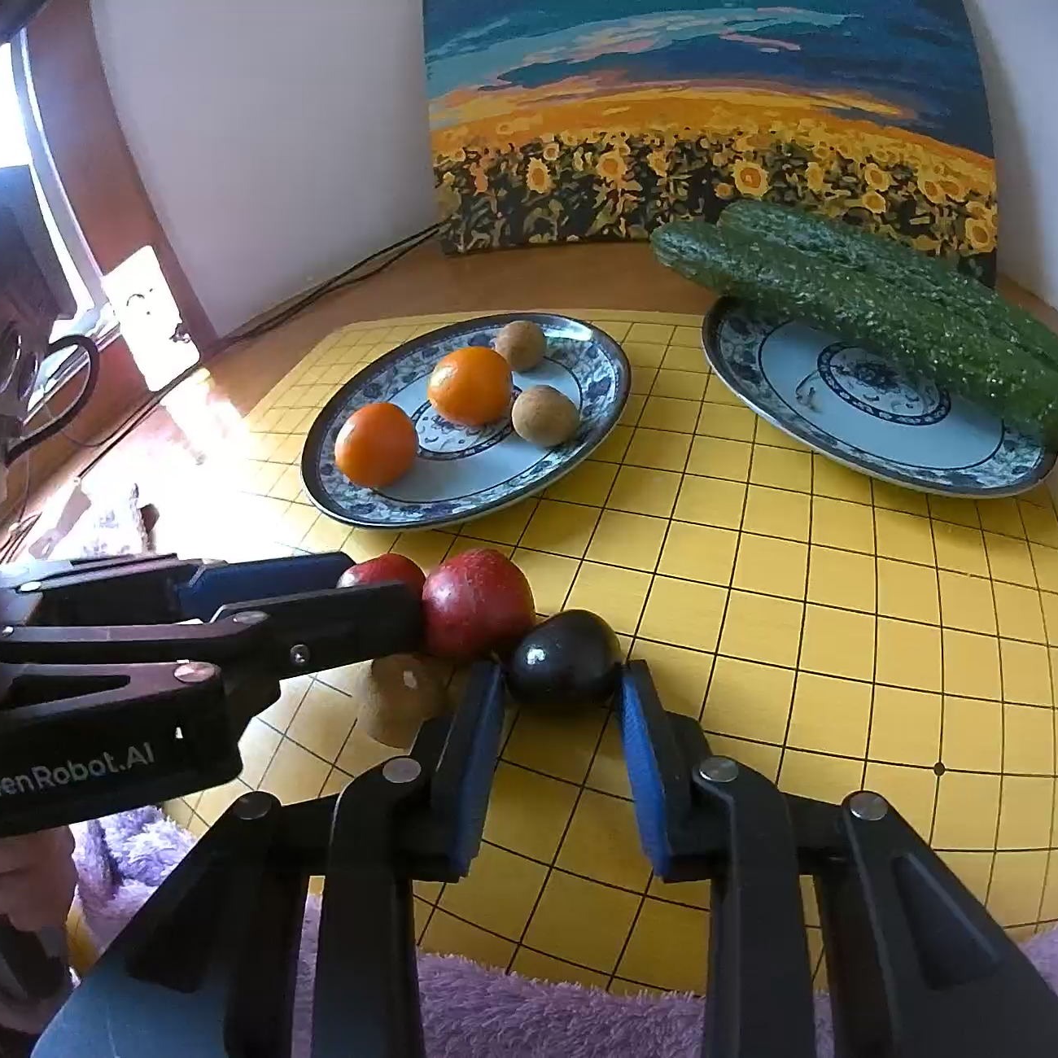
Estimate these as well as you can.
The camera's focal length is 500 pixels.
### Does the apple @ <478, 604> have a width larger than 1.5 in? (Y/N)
N

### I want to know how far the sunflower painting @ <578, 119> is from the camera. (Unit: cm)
~29.6 cm

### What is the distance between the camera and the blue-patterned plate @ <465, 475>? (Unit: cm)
~18.8 cm

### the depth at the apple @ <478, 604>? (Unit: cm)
~12.1 cm

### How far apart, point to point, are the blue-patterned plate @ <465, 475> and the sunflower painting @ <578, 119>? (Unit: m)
~0.339 m

